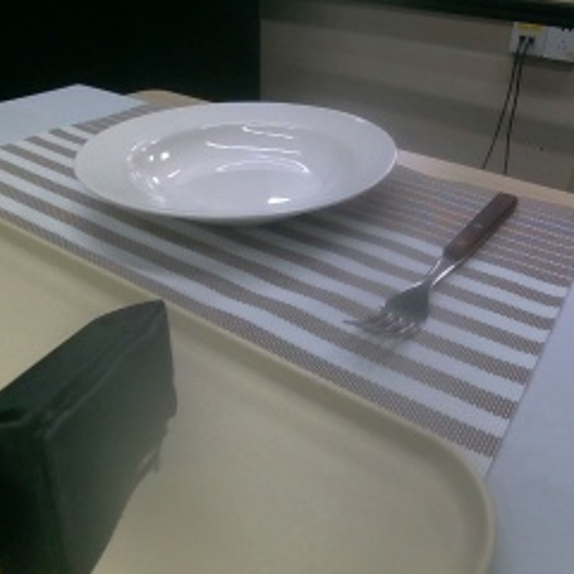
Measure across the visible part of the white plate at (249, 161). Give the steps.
True size ≈ 20.2 cm
Edges: (75, 162), (393, 162)
Apparent size = 393 − 75 = 318 px
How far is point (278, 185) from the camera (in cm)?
37.4
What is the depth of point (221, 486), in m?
0.178
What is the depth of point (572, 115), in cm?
134.4
